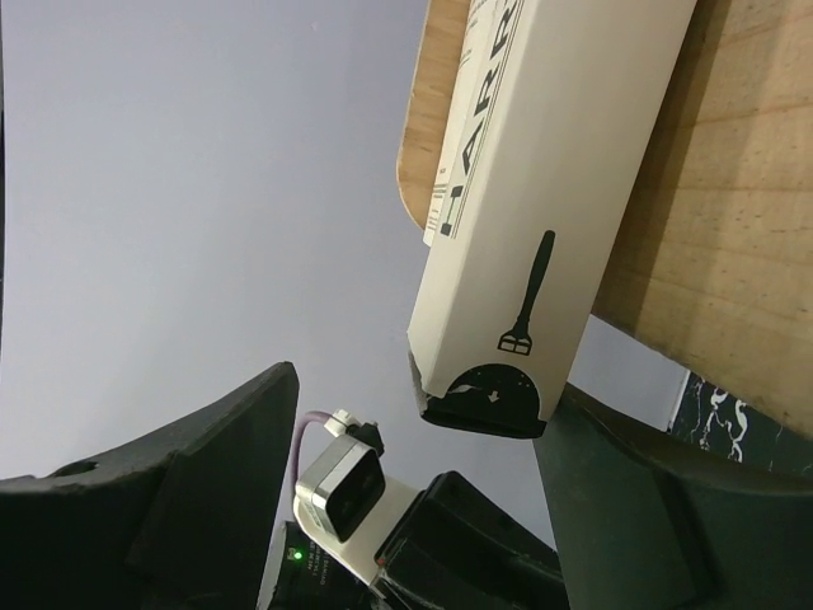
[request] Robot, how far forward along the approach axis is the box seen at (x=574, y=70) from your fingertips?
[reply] Approximately 1.9 centimetres.
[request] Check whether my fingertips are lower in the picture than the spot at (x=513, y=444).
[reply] No.
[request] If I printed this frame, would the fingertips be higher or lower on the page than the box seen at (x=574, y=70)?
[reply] Lower.
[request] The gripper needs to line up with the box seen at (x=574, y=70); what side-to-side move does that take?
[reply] Right by 3.5 centimetres.
